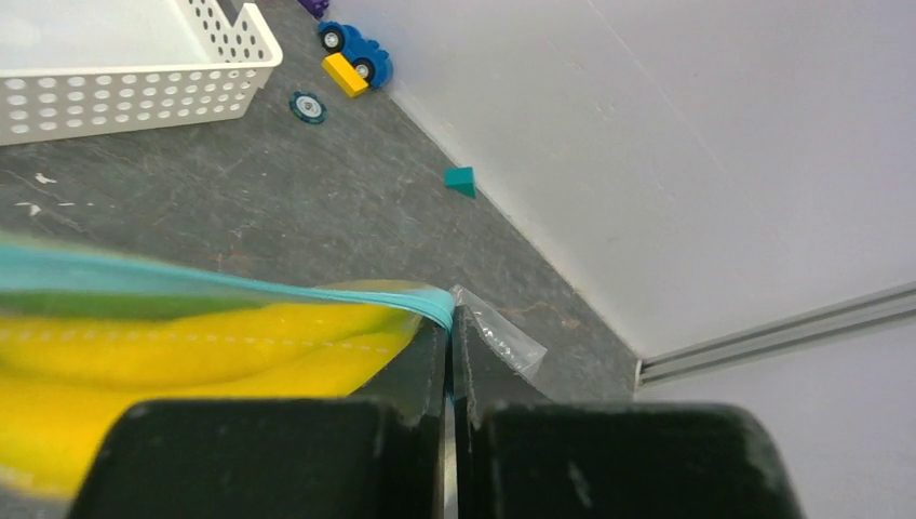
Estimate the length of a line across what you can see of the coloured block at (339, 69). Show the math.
True size ≈ 5.3 cm
Edge pixels: (328, 56), (360, 93)
Apparent size = √((360 − 328)² + (93 − 56)²) = 49 px
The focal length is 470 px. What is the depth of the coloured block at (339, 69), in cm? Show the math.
Distance from the camera = focal length × true size ÷ apparent size = 470 × 5.3 ÷ 49 = 50.8 cm
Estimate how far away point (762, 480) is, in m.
0.031
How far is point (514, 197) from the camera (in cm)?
62.5
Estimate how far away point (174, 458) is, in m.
0.031
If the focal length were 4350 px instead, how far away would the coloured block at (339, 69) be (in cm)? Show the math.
Distance from the camera = focal length × true size ÷ apparent size = 4350 × 5.3 ÷ 49 = 470.5 cm
